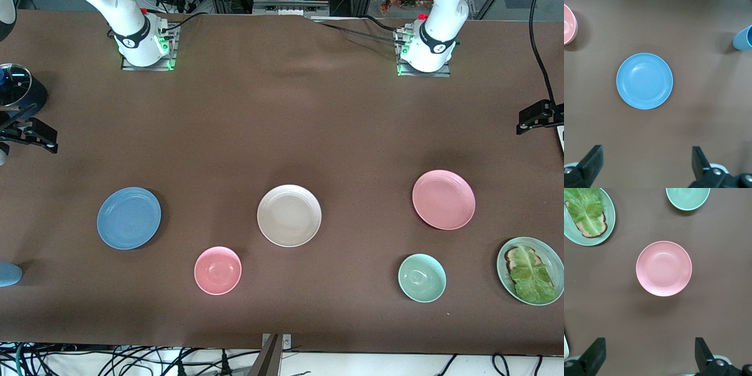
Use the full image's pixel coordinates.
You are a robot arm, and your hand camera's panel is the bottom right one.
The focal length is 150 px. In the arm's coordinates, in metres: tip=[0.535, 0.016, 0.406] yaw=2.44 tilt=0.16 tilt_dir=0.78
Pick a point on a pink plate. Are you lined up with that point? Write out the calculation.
Pink plate: at (663, 268)
Where the gripper would land: (659, 273)
Offset right in the picture ≈ 0.018 m
Offset up in the picture ≈ 0.017 m
Picture right, in the arm's axes = (cos(yaw), sin(yaw)) = (cos(2.44), sin(2.44)) = (-0.764, 0.645)
Picture up, in the arm's axes = (-sin(yaw), cos(yaw)) = (-0.645, -0.764)
Move = offset right * picture right + offset up * picture up = 0.018 * (-0.764, 0.645) + 0.017 * (-0.645, -0.764) = (-0.025, -0.001) m
Goal = tip + move = (0.535, 0.016) + (-0.025, -0.001) = (0.510, 0.015) m
Distance to move = sqrt((-0.025)^2 + (-0.001)^2) = 0.025 m
Lined up (within 0.02 m)? 0.025 >= 0.02, so no
